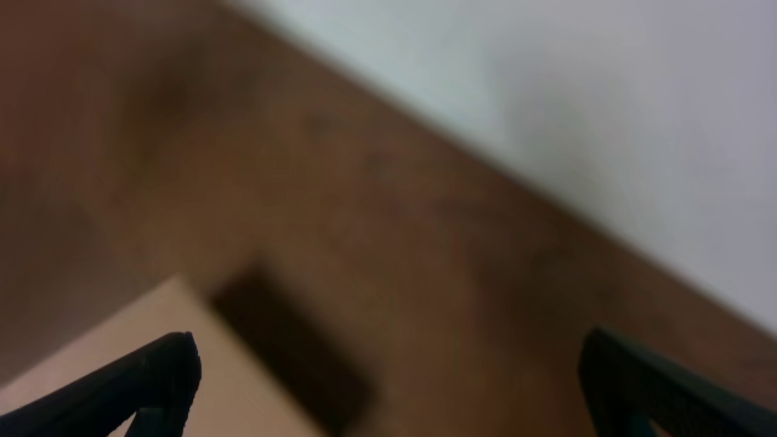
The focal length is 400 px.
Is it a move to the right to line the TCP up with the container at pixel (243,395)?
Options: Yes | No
No

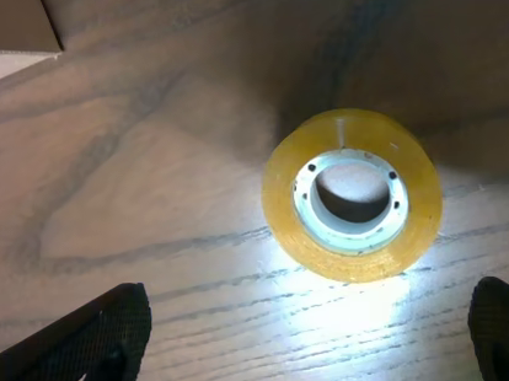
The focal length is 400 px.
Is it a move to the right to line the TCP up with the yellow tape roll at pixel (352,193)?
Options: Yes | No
Yes

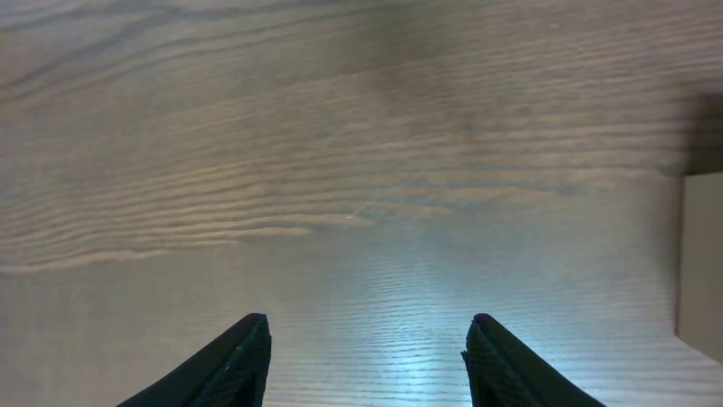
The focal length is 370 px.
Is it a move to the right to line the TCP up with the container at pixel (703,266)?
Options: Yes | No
Yes

